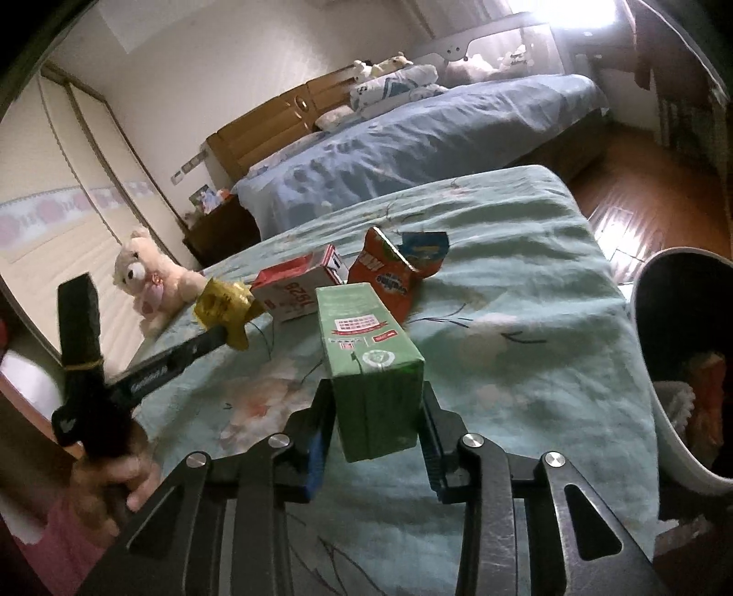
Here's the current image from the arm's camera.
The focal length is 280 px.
**Question:** Measure how far the point at (471, 453) and the point at (281, 124) are from each other. Use mm.
**Answer:** From the point at (471, 453) to the point at (281, 124) it is 2588 mm.

**Question:** Give a pixel on a bed, and its distance along the optical axis in mm.
**Answer:** (526, 321), 143 mm

**Question:** Locate the green carton and estimate the distance from the camera (mm).
**Answer:** (371, 366), 91 mm

